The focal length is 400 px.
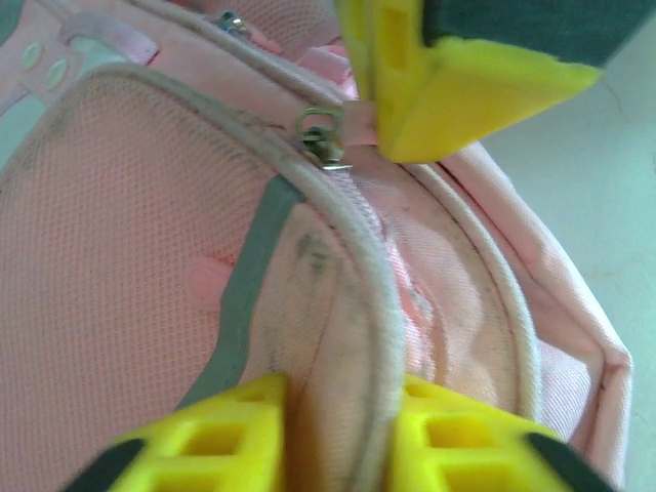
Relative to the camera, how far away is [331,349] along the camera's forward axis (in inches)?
3.13

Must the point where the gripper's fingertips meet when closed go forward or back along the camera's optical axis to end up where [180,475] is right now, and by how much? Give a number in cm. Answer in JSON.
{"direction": "back", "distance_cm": 3.5}

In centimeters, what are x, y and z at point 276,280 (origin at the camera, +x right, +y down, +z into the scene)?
(-1.2, 0.8, 9.0)

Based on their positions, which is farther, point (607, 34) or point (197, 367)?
point (197, 367)

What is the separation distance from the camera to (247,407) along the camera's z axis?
75 mm

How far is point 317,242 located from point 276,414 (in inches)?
1.33

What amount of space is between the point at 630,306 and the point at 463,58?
19.4 centimetres

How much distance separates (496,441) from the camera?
6.5 cm

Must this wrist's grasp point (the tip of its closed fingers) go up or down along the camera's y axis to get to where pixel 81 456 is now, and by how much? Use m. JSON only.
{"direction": "down", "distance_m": 0.027}

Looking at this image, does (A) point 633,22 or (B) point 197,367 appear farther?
(B) point 197,367

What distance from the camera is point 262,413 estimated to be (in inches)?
2.83

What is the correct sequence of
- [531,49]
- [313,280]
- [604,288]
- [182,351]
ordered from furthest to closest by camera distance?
[604,288]
[182,351]
[313,280]
[531,49]

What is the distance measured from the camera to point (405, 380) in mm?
84

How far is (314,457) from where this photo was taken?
0.076m

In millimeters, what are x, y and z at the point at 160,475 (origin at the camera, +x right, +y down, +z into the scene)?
(-25, 34, 59)

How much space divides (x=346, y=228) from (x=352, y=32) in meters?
0.047

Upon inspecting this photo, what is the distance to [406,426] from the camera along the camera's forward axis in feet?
0.223

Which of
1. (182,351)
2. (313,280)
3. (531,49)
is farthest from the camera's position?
(182,351)

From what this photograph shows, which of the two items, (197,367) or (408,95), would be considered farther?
(197,367)

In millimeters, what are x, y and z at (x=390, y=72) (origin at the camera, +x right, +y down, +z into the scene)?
(12, -33, 77)

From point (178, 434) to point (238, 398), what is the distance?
13mm

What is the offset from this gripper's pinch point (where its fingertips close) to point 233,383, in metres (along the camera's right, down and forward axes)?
(-0.025, 0.000, 0.005)

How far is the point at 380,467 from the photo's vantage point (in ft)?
0.230

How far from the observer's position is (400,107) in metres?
0.078

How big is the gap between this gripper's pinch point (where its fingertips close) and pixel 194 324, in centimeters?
4.1
